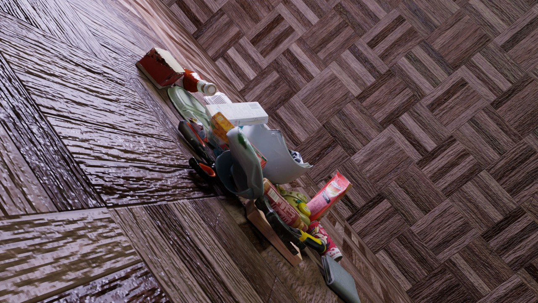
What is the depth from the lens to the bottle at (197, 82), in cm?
108.6
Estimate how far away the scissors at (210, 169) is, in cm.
80.5
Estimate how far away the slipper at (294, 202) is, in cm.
115.0
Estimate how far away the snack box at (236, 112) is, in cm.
105.9
